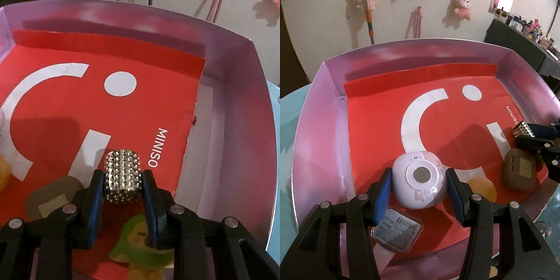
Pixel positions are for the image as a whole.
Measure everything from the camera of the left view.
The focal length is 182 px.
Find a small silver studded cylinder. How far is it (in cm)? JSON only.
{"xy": [122, 180], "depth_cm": 10.7}
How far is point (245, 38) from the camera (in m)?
0.12
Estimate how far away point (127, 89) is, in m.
0.17
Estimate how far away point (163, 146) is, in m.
0.15
